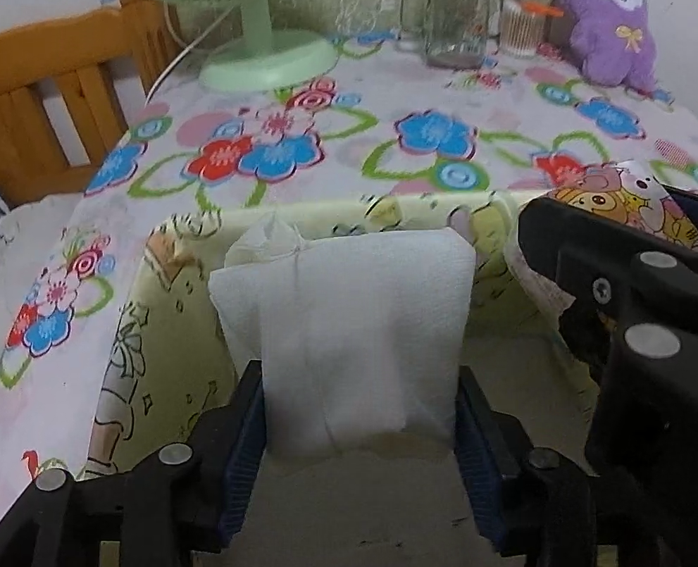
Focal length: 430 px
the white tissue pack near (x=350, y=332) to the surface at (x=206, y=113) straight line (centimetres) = 39.7
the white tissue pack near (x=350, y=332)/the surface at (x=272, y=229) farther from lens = surface at (x=272, y=229)
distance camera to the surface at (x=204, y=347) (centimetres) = 17.6
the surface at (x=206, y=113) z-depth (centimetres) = 41.8
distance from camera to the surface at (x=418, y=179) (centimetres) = 32.6
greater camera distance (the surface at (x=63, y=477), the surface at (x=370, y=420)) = surface at (x=370, y=420)
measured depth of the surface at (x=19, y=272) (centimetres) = 38.6
